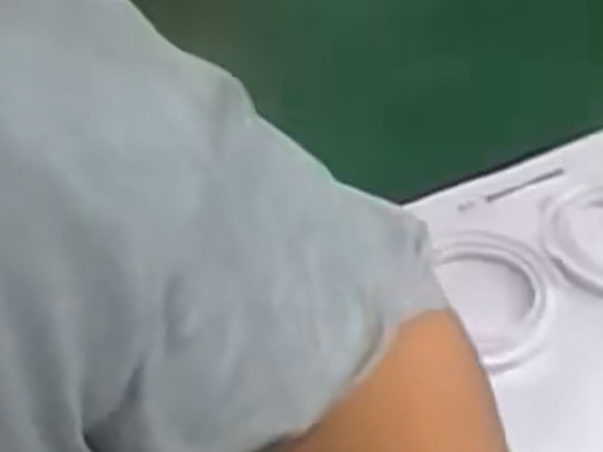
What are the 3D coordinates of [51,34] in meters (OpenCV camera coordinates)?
(-0.056, -0.043, 0.232)

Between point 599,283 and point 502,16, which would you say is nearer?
point 599,283

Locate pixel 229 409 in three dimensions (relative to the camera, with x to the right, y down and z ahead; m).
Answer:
(-0.021, 0.055, 0.313)

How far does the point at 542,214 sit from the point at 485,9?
1.080 m

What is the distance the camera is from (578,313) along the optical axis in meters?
0.781

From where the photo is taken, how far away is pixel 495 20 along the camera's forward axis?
187.3 cm

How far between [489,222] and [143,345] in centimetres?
63.2

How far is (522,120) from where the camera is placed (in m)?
2.046

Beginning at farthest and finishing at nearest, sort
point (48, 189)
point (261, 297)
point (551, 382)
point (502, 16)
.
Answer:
1. point (502, 16)
2. point (551, 382)
3. point (261, 297)
4. point (48, 189)

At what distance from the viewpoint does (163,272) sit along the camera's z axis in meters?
0.259

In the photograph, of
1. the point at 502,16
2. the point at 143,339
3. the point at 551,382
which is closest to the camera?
the point at 143,339

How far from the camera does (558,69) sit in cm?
192.6

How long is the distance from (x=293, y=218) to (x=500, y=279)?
0.510 metres

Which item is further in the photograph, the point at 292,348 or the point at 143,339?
the point at 292,348

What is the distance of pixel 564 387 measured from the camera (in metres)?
0.764

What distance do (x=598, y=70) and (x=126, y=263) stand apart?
5.809 ft

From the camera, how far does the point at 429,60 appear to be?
79.22 inches

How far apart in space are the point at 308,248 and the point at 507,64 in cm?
170.1

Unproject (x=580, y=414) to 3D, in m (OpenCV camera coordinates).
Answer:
(0.203, 0.137, 0.754)

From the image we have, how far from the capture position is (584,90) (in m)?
1.937

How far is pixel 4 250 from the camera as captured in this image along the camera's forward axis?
0.225m

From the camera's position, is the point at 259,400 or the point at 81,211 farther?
the point at 259,400

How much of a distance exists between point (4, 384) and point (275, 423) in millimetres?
101
